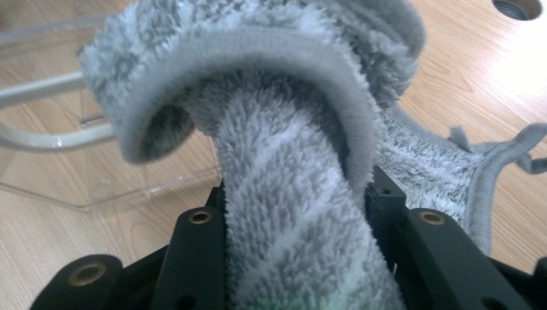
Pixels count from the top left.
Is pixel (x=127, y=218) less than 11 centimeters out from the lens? no
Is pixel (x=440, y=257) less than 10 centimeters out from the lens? yes
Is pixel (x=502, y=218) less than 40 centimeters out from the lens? yes
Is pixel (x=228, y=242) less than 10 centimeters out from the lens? yes
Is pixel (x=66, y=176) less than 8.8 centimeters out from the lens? no
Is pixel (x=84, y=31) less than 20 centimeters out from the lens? no
